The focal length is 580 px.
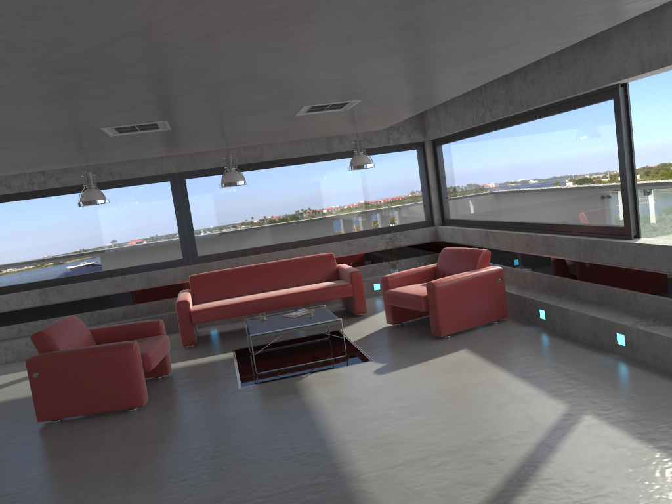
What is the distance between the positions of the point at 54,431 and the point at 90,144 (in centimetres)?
282

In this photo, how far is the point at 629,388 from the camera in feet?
14.9

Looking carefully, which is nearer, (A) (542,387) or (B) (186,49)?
(B) (186,49)

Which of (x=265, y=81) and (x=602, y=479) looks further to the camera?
(x=265, y=81)

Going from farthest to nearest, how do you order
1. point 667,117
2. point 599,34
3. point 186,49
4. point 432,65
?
point 667,117 → point 599,34 → point 432,65 → point 186,49

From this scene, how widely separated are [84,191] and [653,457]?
6.72 metres

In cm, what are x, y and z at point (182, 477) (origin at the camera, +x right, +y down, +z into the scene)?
(-108, 158, 408)

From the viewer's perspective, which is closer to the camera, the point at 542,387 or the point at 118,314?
the point at 542,387

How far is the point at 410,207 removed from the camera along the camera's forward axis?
10230mm

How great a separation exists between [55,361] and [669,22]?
20.0ft

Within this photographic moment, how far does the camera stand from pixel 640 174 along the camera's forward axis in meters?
19.4

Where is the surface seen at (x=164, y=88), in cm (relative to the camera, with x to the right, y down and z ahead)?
(-112, -106, 380)

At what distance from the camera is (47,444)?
5.07m

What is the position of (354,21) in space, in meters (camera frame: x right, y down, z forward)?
(0.09, -1.13, 2.86)

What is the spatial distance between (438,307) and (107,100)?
4076 mm

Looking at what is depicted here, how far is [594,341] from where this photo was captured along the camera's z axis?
5.65 m

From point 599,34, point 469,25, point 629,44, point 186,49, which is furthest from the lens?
point 599,34

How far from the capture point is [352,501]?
11.3 feet

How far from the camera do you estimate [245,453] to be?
4.32 m

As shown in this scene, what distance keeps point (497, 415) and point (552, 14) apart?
279 cm

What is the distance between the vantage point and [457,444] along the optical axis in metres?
4.00

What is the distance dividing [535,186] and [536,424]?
154 inches

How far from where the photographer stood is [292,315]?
6.95 metres
